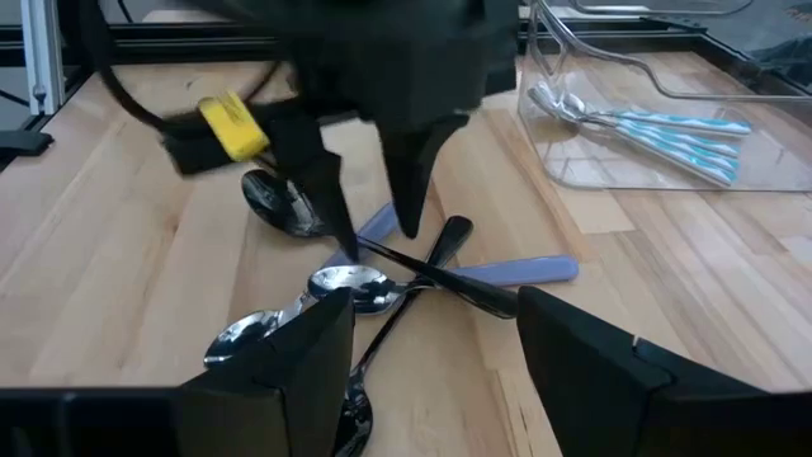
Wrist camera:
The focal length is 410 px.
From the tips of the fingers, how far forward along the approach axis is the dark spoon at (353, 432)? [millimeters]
44mm
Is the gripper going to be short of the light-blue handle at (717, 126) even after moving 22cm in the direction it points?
Yes
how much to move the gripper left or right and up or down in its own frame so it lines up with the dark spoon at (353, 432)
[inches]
Left 1.3in and down 3.7in
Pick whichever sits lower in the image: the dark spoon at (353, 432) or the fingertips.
The dark spoon at (353, 432)
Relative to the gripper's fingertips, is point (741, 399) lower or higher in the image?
Lower
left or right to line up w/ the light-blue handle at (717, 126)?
Right
